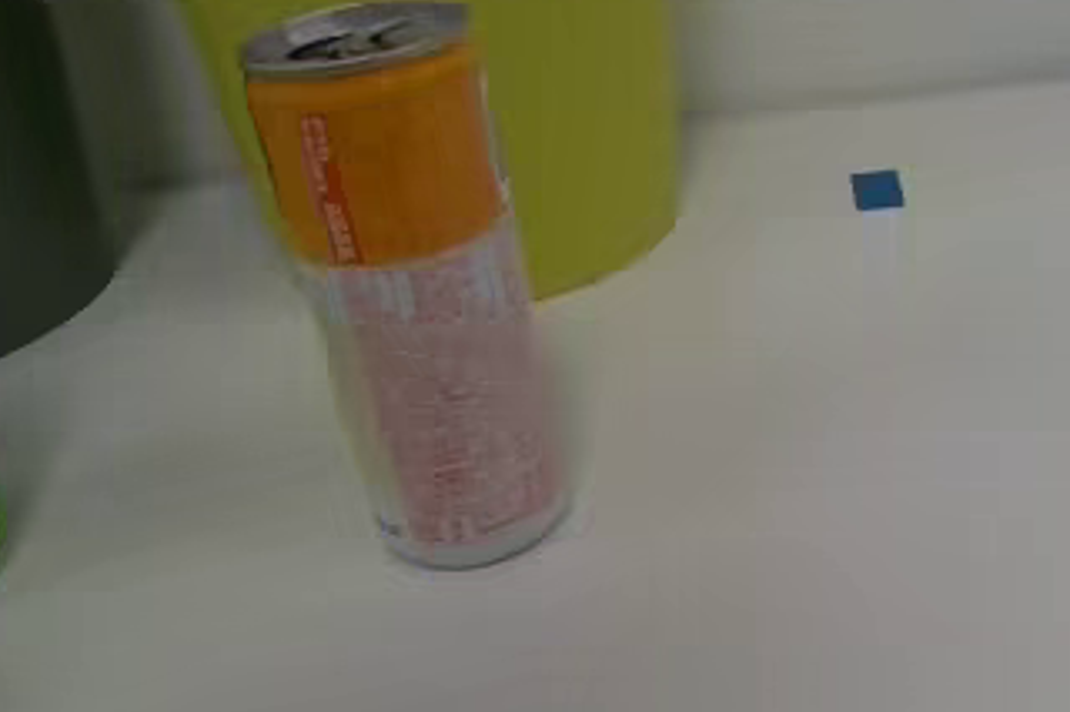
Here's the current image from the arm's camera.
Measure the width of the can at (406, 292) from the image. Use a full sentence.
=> To grasp the can at (406, 292), the gripper must open about 4.9 cm.
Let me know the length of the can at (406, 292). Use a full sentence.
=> At its longest, the can at (406, 292) measures roughly 13.9 cm.
